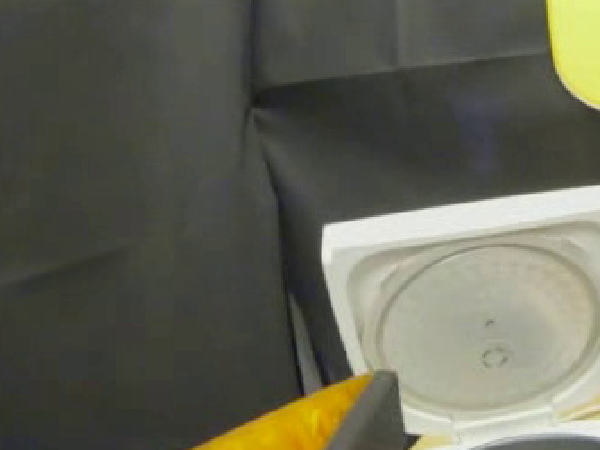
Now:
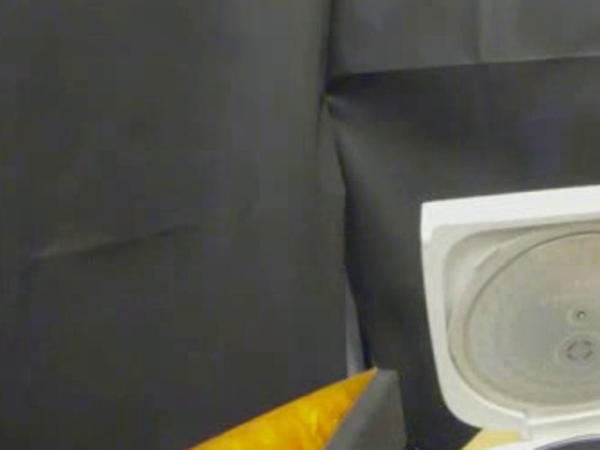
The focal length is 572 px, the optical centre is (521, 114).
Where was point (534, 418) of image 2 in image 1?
[460, 423]
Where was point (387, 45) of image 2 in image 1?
[308, 56]
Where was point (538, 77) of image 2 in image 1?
[455, 81]
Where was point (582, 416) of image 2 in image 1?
[507, 419]
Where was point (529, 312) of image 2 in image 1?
[438, 324]
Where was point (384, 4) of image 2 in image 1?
[303, 14]
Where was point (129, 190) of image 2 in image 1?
[68, 218]
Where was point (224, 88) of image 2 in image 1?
[150, 110]
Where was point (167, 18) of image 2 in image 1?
[89, 45]
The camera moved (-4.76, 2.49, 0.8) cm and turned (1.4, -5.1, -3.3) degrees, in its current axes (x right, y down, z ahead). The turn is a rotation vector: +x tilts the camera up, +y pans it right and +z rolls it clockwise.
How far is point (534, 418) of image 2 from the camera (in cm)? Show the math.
In image 1: (460, 423)
Lens distortion: too large to triangulate
Depth by eye ≈ 47.8 cm
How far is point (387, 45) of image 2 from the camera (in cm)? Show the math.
In image 1: (308, 56)
Lens distortion: too large to triangulate
Depth by eye ≈ 97.2 cm
